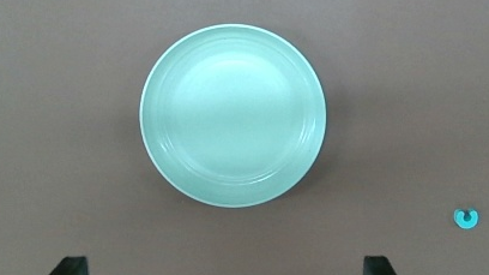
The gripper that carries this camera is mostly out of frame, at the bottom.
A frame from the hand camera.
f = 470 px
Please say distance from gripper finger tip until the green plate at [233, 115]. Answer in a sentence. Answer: From the end effector fingertips to the green plate at [233, 115] it is 35.4 cm.
